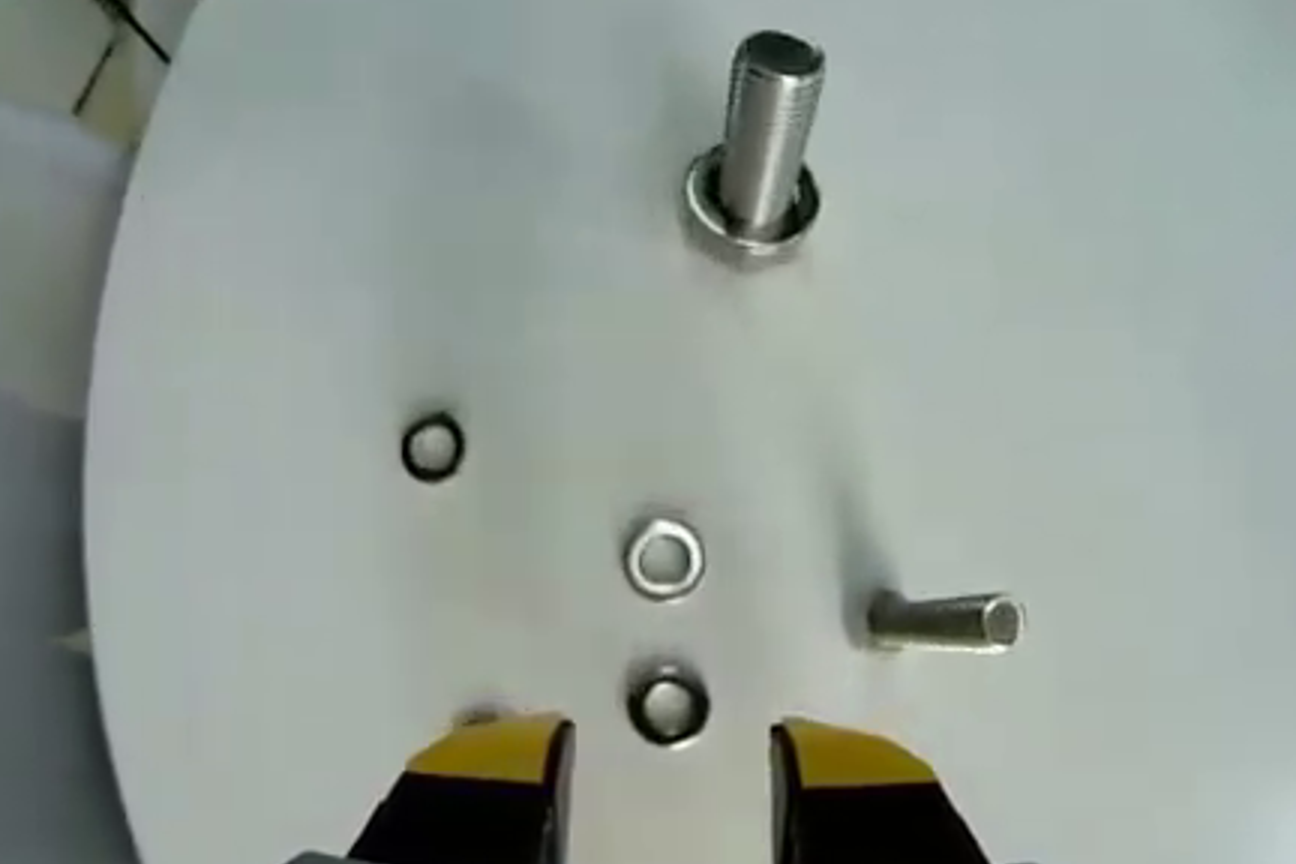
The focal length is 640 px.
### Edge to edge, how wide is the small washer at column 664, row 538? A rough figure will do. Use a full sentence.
In reality, the small washer at column 664, row 538 is 18 millimeters wide.

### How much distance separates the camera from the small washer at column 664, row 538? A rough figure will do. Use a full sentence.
The camera is separated from the small washer at column 664, row 538 by 149 millimeters.

